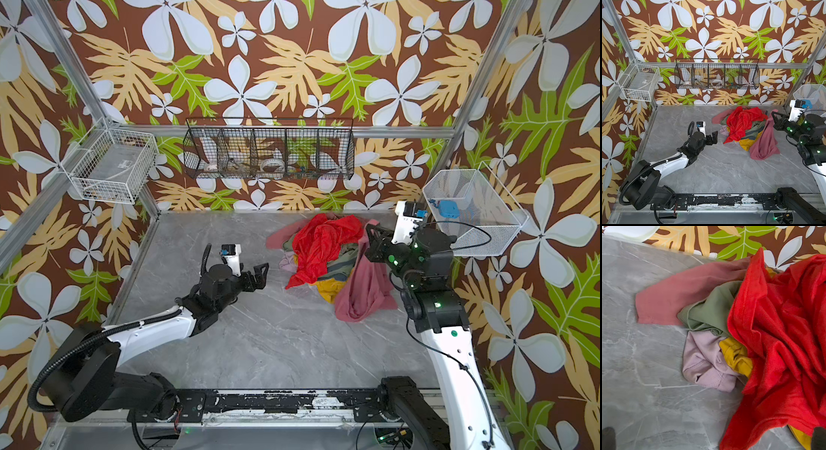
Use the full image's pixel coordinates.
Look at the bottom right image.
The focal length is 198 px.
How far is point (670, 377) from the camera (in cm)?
27.2
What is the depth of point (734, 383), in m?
0.298
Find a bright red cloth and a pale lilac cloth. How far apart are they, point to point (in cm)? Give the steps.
Bright red cloth: at (813, 343), depth ≈ 22.4 cm
Pale lilac cloth: at (706, 364), depth ≈ 29.4 cm
Gap in the image plane ≈ 12.9 cm
Depth gap = 29.4 − 22.4 = 7.0 cm
Total distance = √(gap in the image plane² + depth gap²) = √(12.9² + 7.0²) = 14.7 cm
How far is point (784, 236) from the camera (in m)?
0.562
